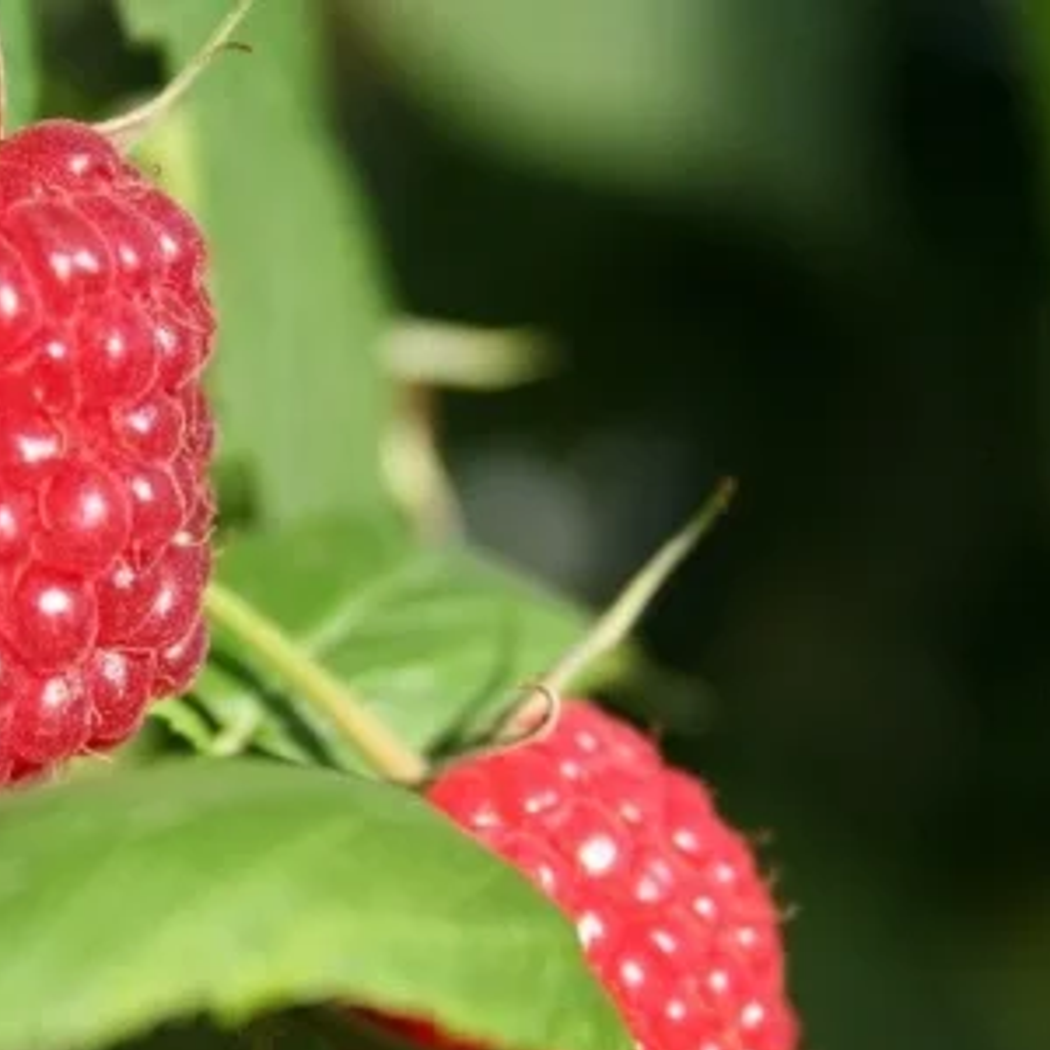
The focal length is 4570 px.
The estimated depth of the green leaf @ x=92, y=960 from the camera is 138 mm.
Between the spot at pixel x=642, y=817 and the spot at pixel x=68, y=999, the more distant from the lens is the spot at pixel x=642, y=817.
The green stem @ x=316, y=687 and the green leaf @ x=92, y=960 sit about 54 mm from each other.
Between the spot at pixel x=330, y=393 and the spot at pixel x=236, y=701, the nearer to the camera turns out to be the spot at pixel x=236, y=701.
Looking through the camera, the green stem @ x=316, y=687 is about 191 mm away.
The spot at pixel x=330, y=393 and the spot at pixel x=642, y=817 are 55 mm apart.
